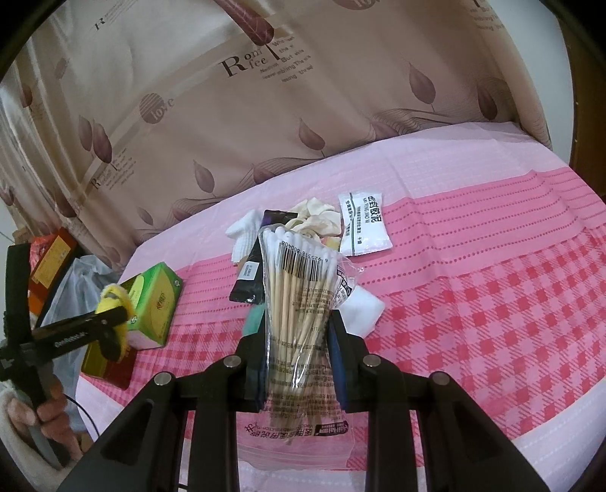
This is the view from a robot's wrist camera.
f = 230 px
Estimate how far from the lens the surface at (207, 352) is.
Answer:
0.26 m
Which sits further from the lens, the surface at (402, 99) or the surface at (247, 166)?
Answer:
the surface at (247, 166)
At what distance from the camera does the surface at (277, 327) appear?
Answer:
0.10 m
